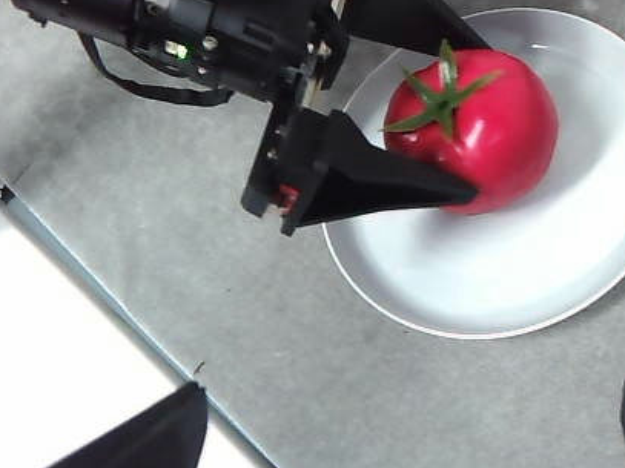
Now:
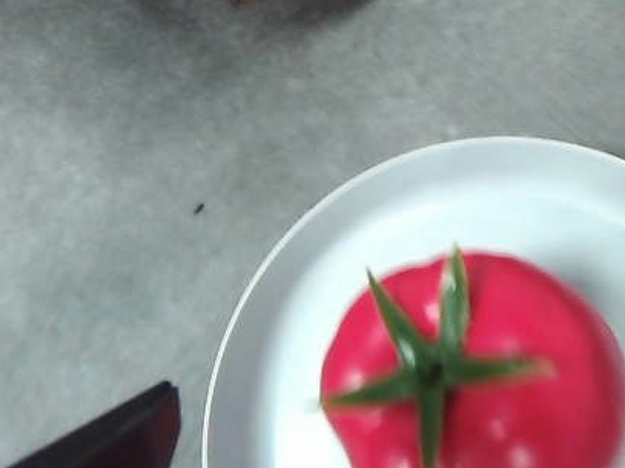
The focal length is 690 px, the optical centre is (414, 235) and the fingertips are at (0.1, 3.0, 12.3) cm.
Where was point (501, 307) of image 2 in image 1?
[473, 66]
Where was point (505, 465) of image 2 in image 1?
[486, 139]
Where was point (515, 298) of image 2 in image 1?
[481, 62]
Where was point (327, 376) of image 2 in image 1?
[387, 122]
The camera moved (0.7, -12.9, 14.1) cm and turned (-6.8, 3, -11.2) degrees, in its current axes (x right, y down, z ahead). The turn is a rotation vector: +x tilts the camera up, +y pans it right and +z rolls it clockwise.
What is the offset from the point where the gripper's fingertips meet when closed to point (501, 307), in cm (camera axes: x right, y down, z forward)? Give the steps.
Match in image 1: (473, 66)
Lens distortion: small
Corrected for the turn = (473, 66) rotated by (6.8, -3, 11.2) degrees = (479, -11)
Shift in y = -11 − 307 = -318 px
Pixels from centre = -11 − 235 = -246 px
Depth = (focal length × move down − pixels from centre × move ahead) / shift = (690 × (-12.9) − (-246) × 14.1) / (-318) = (-8901 − (-3468.6)) / (-318) = -5432.4 / (-318) = 17.1 cm
Right of the camera = (x − centre x) × depth / focal length = (501 − 414) × 17.1 / 690 = 2.2 cm
Down from the camera = (y − centre y) × depth / focal length = (307 − 235) × 17.1 / 690 = 1.8 cm
Offset = (right, down, depth) − fingertips = (2.2, 1.8, 17.1) − (0.1, 3.0, 12.3) = (2.1, -1.2, 4.8) cm
Would closing now pinch that exact spot? no
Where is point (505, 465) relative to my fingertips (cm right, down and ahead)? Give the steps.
Match in image 1: (486, 139)
Lens distortion: small
Corrected for the turn = (486, 139) rotated by (6.8, -3, 11.2) degrees = (477, 68)
Shift in y = 68 − 465 = -397 px
Pixels from centre = 68 − 235 = -167 px
Depth = (focal length × move down − pixels from centre × move ahead) / shift = (690 × (-12.9) − (-167) × 14.1) / (-397) = (-8901 − (-2354.7)) / (-397) = -6546.3 / (-397) = 16.5 cm
Right of the camera = (x − centre x) × depth / focal length = (505 − 414) × 16.5 / 690 = 2.2 cm
Down from the camera = (y − centre y) × depth / focal length = (465 − 235) × 16.5 / 690 = 5.5 cm
Offset = (right, down, depth) − fingertips = (2.2, 5.5, 16.5) − (0.1, 3.0, 12.3) = (2.1, 2.5, 4.2) cm
Would closing now pinch that exact spot? no
